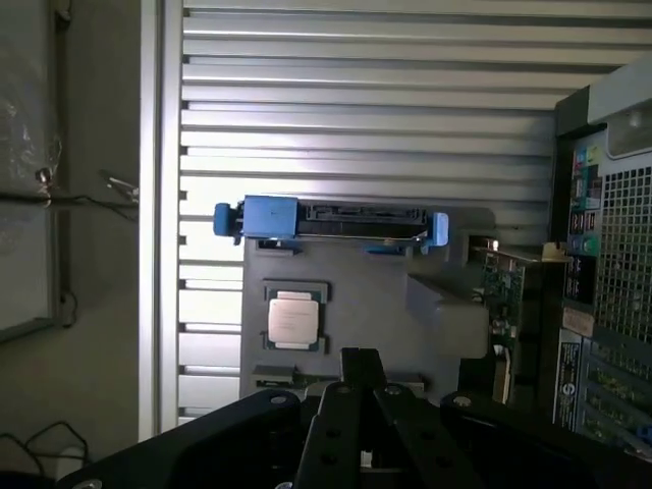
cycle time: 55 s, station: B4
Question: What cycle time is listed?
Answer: The listed cycle time is 55 s.

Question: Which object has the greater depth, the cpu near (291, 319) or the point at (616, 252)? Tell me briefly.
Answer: Farther: the cpu near (291, 319)

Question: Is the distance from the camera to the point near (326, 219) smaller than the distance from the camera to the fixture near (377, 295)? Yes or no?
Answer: Yes.

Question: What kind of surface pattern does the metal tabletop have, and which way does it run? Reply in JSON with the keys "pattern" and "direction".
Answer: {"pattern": "parallel slats", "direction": "horizontal"}

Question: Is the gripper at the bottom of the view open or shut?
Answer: The gripper looks closed, with its black fingers brought together.

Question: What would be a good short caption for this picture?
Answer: Robot gripper above computer parts

